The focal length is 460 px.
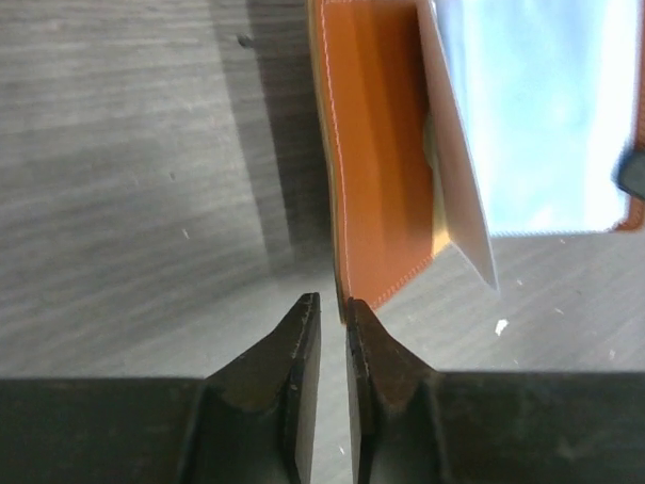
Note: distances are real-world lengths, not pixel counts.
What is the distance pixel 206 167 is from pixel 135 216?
2.5cm

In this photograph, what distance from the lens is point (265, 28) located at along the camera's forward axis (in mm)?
140

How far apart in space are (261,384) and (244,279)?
8.4 cm

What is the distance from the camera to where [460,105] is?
158mm

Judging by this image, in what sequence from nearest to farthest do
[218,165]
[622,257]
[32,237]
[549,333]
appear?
[32,237] → [218,165] → [549,333] → [622,257]

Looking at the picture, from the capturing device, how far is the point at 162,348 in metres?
0.147

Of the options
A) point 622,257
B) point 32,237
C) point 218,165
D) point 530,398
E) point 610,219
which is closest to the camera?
point 530,398

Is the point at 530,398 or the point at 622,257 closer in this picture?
the point at 530,398

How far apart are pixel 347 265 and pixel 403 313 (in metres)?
0.065

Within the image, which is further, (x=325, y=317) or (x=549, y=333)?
(x=549, y=333)

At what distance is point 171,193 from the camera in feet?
0.448

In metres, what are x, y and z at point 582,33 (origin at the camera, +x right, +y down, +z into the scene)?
(0.085, -0.068, 0.148)

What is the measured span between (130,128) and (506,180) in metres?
0.128

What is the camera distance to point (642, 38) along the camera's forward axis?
150 mm

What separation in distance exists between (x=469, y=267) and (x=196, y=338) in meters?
0.140

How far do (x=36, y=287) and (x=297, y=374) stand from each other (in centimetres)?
8.0

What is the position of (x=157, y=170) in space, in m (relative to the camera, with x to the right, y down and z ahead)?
(-0.047, -0.020, 0.133)

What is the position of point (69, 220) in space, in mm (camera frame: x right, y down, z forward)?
(-67, -6, 123)

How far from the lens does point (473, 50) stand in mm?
152

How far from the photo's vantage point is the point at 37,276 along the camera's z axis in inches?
4.82

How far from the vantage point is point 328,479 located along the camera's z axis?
20.8 cm

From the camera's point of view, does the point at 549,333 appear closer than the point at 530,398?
No

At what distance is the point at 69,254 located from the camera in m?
0.125
